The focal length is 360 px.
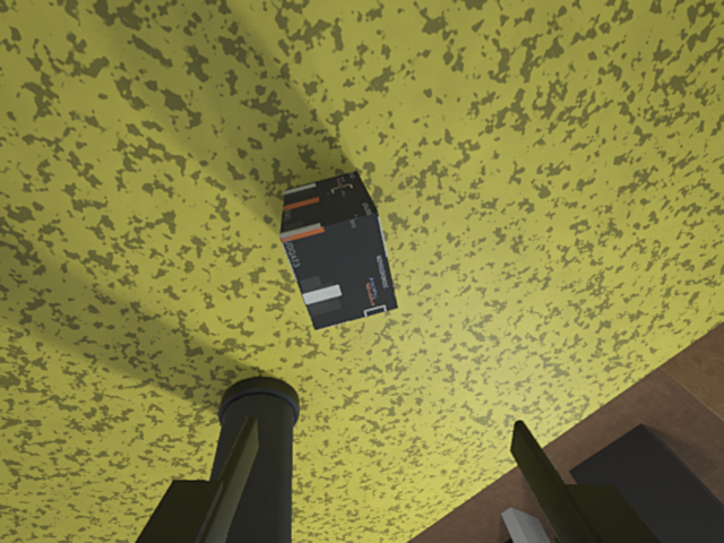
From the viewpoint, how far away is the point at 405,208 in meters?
0.33

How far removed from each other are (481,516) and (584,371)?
7.683ft

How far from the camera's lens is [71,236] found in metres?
0.30

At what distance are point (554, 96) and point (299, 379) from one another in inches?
14.70

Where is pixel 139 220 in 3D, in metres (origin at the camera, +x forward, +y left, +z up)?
(0.301, 0.184, 0.043)

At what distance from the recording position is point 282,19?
0.814 feet

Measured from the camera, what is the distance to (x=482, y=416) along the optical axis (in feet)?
1.65

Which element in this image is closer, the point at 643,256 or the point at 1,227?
the point at 1,227

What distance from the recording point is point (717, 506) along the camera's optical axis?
1649 mm

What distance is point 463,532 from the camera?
2366 mm

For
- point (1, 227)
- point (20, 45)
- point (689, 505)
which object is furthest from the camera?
point (689, 505)

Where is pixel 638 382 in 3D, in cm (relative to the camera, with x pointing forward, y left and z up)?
(183.3, -139.8, -56.3)

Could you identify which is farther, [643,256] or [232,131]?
[643,256]

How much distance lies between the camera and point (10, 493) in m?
0.44

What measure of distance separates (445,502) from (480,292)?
1.376 feet

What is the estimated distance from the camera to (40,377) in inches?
14.31

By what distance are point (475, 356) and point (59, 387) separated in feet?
1.49
